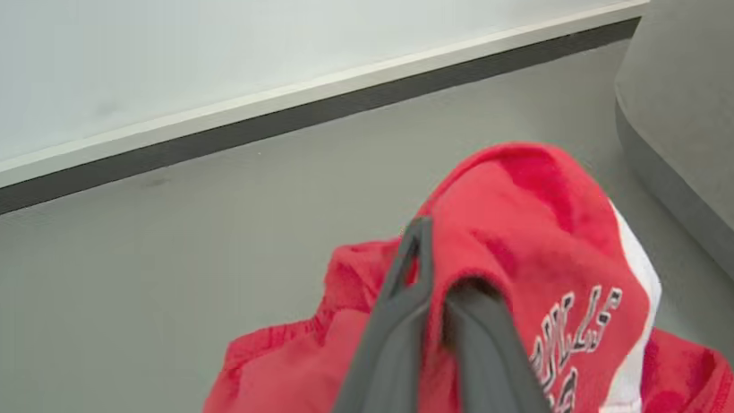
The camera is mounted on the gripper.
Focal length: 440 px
Give a pixel on the dark skirting strip, and its distance along the optical axis in inches. Format: JSON -> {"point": [230, 136], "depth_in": 24}
The surface at <197, 356> is further than the surface at <722, 11> by how much in inches? Format: JSON -> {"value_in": 6}
